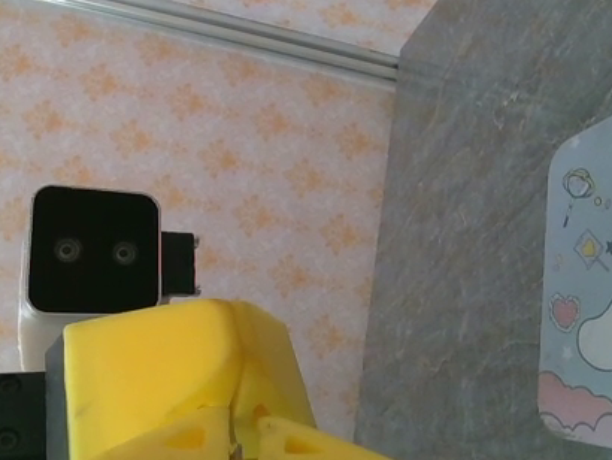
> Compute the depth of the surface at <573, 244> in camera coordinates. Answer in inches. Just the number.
10
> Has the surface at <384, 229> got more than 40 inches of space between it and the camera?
no
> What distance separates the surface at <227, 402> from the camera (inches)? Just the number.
4
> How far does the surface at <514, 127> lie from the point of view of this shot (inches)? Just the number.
19
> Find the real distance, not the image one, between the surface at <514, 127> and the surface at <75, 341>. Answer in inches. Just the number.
17
